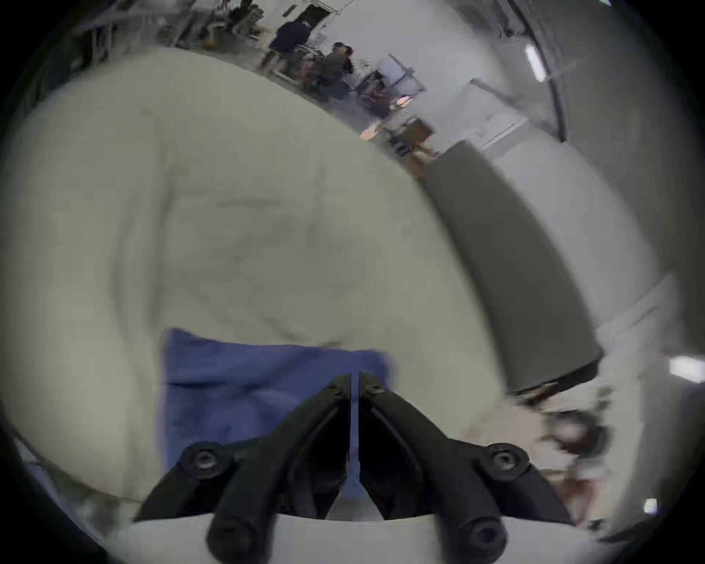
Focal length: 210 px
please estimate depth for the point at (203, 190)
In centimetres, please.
25.9
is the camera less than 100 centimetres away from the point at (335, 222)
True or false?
true
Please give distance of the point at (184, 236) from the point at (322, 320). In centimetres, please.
23.4
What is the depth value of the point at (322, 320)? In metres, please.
0.307
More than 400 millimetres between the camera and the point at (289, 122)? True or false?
true
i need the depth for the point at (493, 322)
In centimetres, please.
79.7
